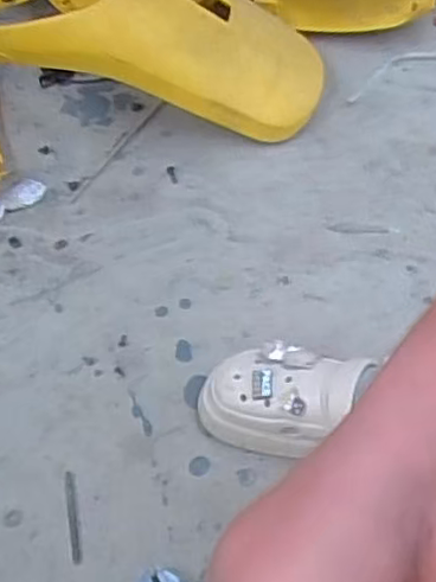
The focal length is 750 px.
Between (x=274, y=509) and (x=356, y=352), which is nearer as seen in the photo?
(x=274, y=509)

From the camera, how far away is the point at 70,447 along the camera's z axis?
31.70 inches

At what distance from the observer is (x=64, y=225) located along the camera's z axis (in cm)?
100.0

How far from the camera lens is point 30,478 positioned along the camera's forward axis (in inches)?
31.08

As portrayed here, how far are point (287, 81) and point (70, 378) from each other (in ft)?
1.78

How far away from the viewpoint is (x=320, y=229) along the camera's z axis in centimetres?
98.9

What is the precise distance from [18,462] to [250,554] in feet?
2.04

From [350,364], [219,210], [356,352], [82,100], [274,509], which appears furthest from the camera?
[82,100]

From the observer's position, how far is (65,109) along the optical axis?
44.47 inches

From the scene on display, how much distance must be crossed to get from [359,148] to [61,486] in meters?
0.62

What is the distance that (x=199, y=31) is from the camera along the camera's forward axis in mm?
1019

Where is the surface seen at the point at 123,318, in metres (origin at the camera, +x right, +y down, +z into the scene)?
(-0.114, 0.033, 0.909)

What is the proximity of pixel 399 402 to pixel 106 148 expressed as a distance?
90.4cm

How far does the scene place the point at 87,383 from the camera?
2.800ft

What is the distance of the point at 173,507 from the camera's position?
769 millimetres

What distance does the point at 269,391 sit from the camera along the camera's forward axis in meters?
0.77

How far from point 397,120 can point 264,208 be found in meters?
0.27

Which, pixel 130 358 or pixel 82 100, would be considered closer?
pixel 130 358

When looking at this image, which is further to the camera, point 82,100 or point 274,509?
point 82,100

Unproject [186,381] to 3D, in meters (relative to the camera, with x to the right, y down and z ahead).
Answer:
(-0.035, 0.102, 0.850)

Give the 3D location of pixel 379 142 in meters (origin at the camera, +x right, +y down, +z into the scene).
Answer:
(0.236, -0.216, 1.074)

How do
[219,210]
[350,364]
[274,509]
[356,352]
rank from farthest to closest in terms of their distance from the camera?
[219,210], [356,352], [350,364], [274,509]

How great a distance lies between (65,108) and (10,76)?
0.11 metres
